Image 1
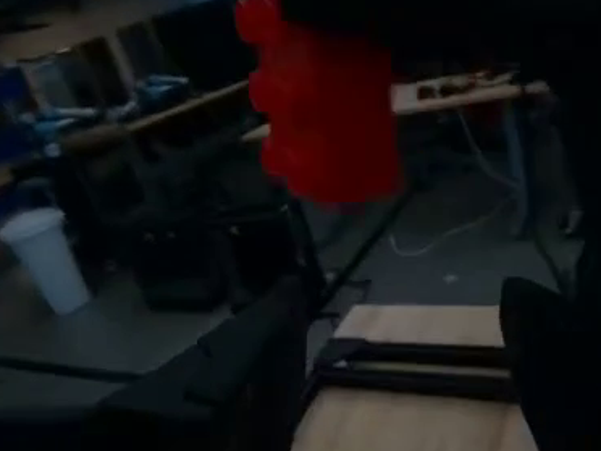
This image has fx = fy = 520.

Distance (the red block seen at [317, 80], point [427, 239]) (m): 2.91
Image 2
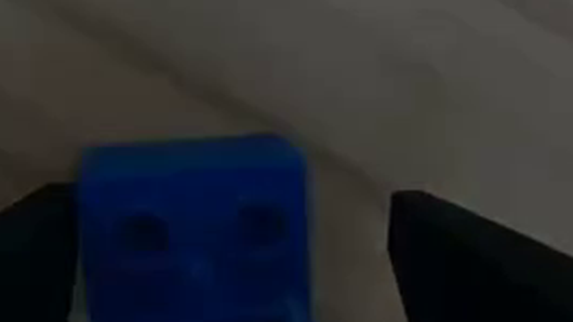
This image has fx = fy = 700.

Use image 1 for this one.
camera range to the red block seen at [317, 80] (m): 0.11
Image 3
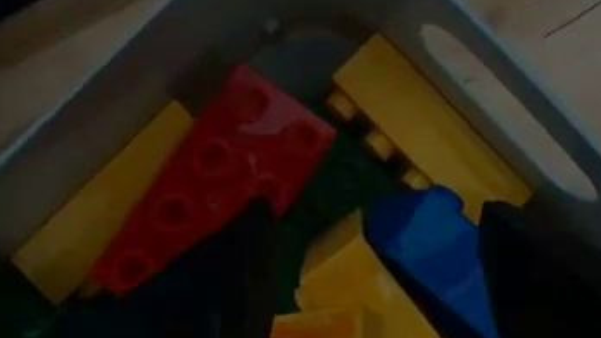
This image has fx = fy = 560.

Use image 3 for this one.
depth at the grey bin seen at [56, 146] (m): 0.12
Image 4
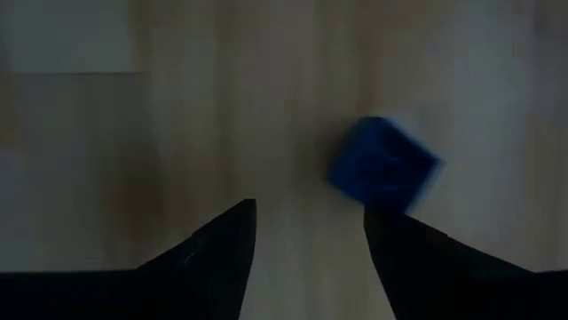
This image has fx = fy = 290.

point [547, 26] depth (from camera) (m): 0.14
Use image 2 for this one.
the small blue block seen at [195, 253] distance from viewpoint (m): 0.10
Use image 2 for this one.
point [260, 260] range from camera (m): 0.10
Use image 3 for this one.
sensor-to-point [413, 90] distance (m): 0.15
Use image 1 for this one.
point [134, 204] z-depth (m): 3.64
